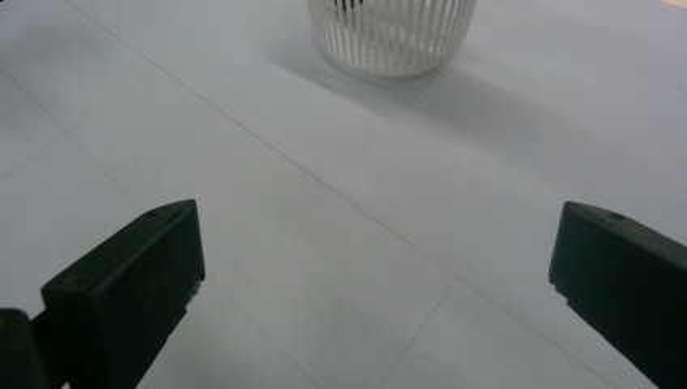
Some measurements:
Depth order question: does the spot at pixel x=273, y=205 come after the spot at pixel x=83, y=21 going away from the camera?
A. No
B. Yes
A

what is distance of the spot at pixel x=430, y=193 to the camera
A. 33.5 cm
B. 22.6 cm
B

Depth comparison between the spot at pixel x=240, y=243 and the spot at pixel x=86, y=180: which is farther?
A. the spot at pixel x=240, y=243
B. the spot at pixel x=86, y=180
B

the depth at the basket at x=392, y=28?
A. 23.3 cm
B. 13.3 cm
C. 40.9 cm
A

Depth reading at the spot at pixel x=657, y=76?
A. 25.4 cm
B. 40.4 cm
A

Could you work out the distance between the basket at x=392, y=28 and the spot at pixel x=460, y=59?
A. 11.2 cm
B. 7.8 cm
B

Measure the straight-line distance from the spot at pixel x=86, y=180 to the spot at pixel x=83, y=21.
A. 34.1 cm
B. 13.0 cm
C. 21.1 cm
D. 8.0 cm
C

